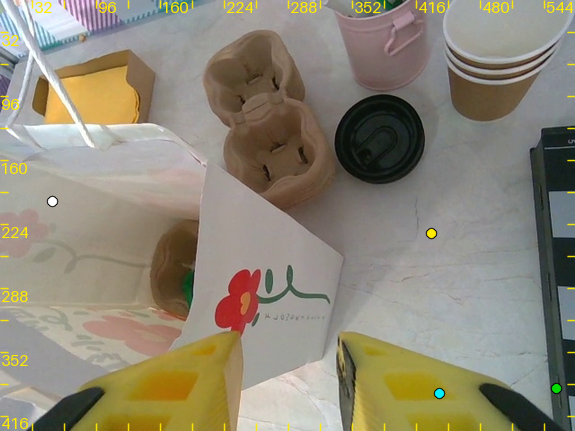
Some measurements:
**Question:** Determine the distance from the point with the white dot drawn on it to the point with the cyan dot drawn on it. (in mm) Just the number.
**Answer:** 332

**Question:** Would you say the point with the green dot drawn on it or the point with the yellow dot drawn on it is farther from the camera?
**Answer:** point with the yellow dot drawn on it

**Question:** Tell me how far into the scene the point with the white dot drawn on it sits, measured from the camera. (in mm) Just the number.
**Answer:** 301

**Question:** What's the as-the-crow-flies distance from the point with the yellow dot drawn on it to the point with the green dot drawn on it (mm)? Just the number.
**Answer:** 158

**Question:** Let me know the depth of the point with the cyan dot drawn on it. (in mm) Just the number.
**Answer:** 64

